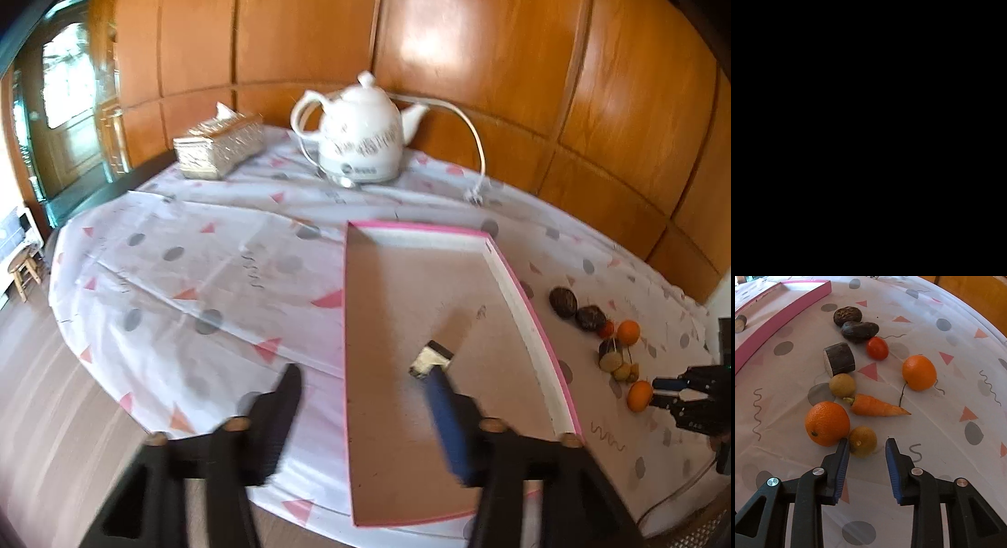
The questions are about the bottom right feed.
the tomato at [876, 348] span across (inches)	1.1
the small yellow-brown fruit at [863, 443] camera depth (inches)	4.8
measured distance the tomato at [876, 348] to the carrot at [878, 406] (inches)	2.9
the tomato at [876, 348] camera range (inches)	6.9
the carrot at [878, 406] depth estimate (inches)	5.9
